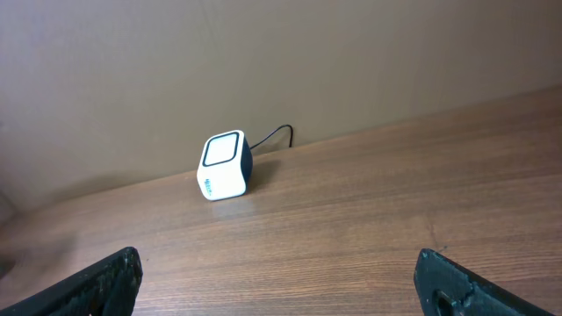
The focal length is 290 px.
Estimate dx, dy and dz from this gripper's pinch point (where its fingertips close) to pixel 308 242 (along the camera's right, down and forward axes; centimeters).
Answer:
(3.9, 7.5, 26.9)

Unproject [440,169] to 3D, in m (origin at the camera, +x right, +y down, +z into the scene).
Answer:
(0.235, 0.019, 0.410)

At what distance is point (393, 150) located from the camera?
49.7 centimetres

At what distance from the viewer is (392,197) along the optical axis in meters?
0.389

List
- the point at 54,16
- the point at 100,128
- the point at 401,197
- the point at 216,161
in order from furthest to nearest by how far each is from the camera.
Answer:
the point at 100,128, the point at 54,16, the point at 216,161, the point at 401,197

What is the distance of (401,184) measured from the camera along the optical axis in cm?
40.7

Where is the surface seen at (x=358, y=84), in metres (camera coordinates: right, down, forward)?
(0.161, -0.144, 0.568)

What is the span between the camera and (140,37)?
588mm

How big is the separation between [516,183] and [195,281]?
0.417 m

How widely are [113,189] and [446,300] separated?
877mm

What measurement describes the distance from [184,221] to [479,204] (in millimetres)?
443

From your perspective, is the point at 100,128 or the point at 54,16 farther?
the point at 100,128

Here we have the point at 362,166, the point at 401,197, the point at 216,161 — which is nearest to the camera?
the point at 401,197

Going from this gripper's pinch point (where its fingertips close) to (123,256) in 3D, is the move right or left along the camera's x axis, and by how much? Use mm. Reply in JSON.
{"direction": "left", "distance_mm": 46}

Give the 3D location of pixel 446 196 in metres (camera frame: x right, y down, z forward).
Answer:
(0.214, 0.050, 0.360)

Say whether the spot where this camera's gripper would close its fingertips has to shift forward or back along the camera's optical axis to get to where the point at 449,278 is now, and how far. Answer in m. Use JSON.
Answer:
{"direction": "back", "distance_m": 0.018}

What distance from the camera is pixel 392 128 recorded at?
22.39 inches

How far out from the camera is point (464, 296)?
7.0cm

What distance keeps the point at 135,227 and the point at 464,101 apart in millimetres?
685

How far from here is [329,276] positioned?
1.010 ft

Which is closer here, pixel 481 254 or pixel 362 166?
pixel 481 254

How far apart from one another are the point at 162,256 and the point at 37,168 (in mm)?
639

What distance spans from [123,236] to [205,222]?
180 mm

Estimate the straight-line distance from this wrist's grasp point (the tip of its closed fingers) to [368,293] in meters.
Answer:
0.226

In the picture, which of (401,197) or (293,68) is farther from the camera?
(293,68)

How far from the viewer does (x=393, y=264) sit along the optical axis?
0.973 ft

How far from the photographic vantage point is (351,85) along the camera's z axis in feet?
1.874
